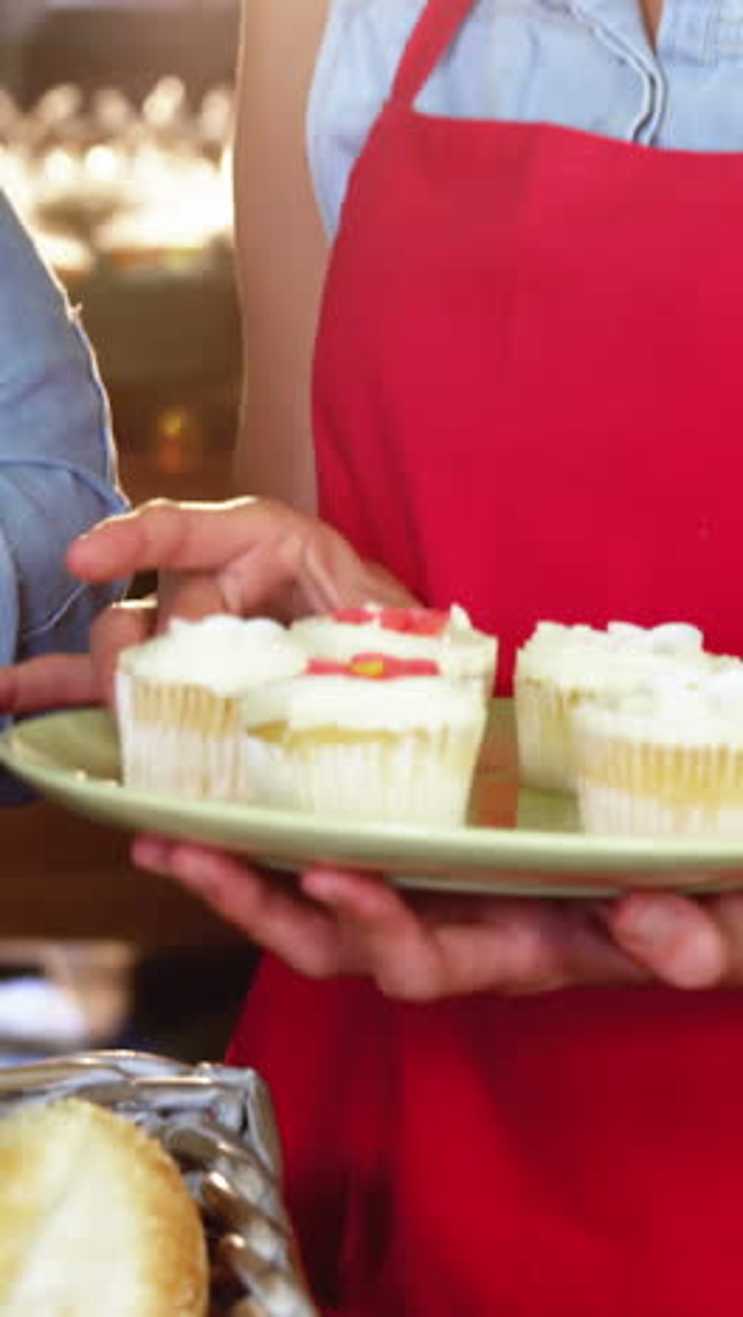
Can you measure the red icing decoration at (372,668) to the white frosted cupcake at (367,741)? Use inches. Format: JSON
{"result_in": 1.0}
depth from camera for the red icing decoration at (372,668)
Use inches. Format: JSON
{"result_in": 36.6}
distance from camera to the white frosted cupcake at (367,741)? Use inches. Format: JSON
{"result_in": 36.1}
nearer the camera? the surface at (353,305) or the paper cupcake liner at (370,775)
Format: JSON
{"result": "paper cupcake liner at (370,775)"}
